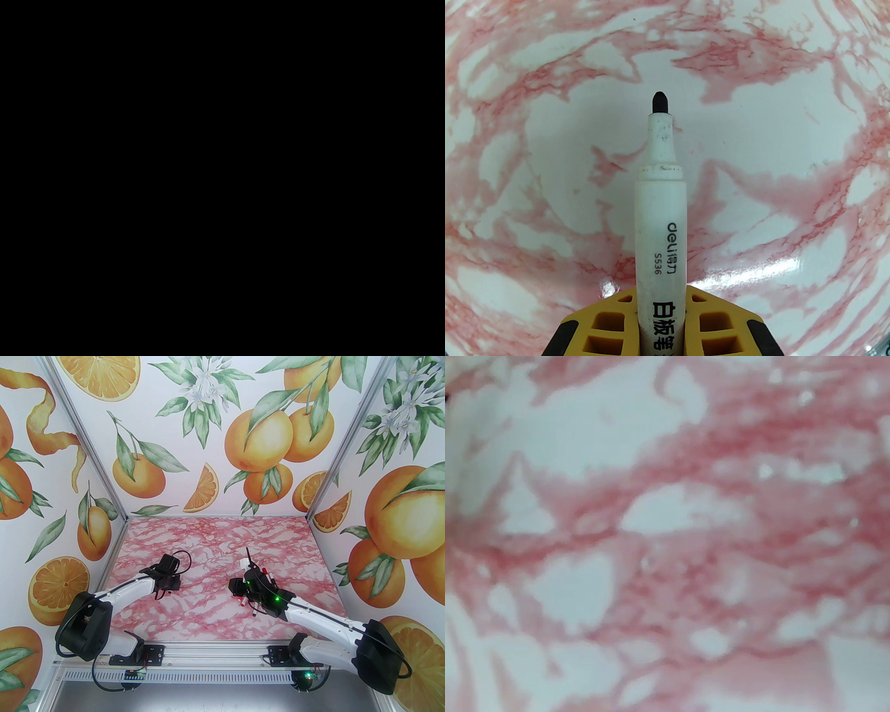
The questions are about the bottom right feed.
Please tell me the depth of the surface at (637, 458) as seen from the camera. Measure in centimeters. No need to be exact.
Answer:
Roughly 28 centimeters.
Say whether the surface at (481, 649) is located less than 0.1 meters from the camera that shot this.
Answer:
No
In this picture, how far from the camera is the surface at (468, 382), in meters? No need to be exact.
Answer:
I'd say 0.39 meters.
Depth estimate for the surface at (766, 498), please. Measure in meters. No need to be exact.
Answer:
That's 0.23 meters.
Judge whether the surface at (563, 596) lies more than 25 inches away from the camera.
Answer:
No
